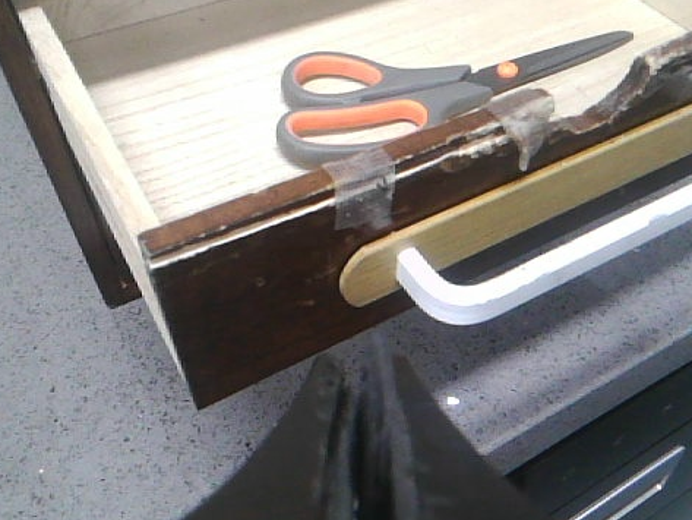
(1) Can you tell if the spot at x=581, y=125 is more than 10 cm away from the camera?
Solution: yes
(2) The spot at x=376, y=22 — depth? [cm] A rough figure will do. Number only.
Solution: 38
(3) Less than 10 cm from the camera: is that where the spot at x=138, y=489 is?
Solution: no
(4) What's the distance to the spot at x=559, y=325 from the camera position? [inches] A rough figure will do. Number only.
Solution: 15
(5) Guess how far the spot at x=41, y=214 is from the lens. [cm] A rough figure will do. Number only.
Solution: 48
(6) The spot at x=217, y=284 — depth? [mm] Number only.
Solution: 207
